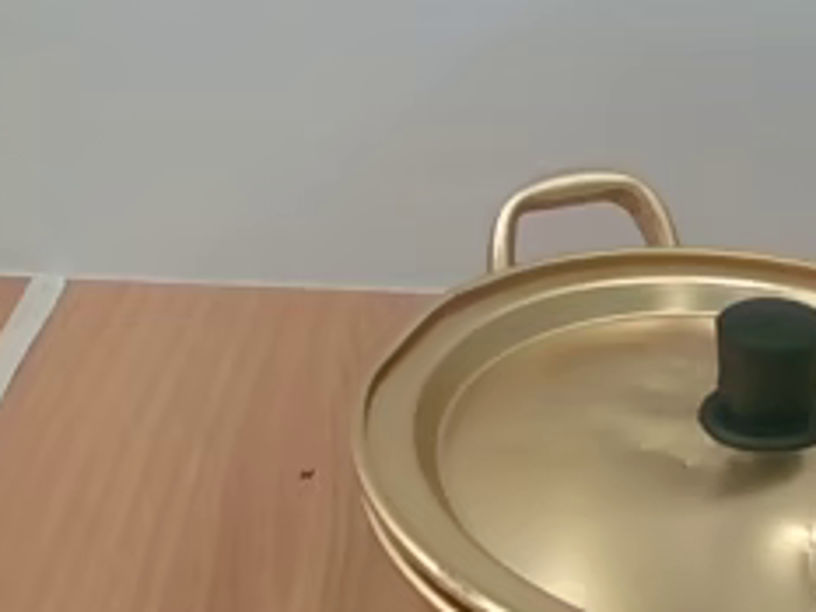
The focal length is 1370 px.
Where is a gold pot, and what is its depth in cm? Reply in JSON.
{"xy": [775, 596], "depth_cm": 24.8}
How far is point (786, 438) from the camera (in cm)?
27.9
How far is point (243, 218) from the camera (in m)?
0.480
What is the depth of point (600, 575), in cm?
25.3
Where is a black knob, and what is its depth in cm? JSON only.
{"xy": [768, 372], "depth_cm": 27.6}
